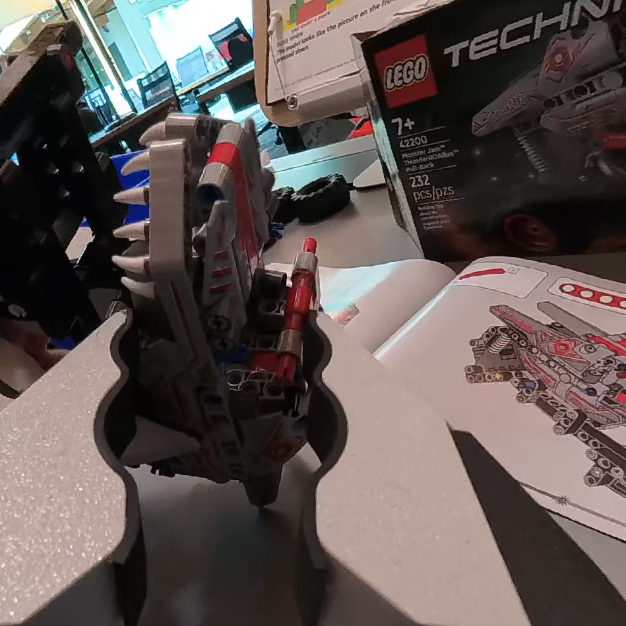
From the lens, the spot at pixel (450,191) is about thirteen inches away.
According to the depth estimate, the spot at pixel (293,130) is one hundred nine inches from the camera.
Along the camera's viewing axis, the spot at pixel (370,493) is three inches out.
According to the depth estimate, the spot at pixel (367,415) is four inches from the camera.
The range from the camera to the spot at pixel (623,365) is nine inches.
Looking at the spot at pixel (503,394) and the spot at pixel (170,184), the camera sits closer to the spot at pixel (170,184).
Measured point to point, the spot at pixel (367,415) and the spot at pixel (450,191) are ten inches apart.
